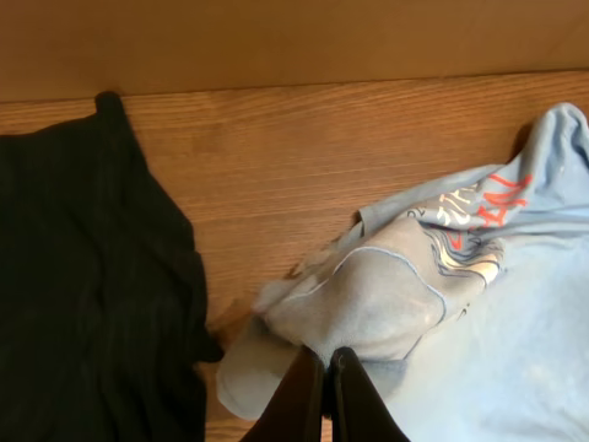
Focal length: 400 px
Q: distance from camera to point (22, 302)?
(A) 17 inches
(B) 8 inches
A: (A)
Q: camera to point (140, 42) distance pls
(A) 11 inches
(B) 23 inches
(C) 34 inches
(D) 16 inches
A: (D)
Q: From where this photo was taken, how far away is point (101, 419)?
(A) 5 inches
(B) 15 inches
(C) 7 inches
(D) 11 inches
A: (B)
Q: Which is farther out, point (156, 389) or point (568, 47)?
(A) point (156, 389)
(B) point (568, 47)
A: (B)
